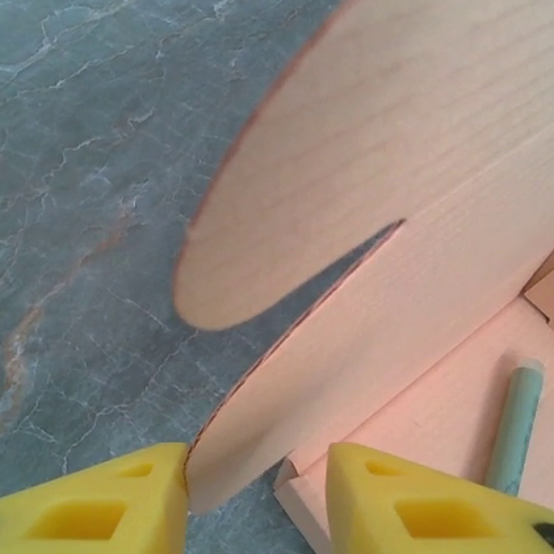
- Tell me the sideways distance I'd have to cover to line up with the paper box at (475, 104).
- 1 in right
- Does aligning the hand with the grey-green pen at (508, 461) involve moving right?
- Yes
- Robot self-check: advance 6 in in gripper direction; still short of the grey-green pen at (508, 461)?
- No
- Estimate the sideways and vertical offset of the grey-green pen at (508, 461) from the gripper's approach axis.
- 4 in right, then 3 in down
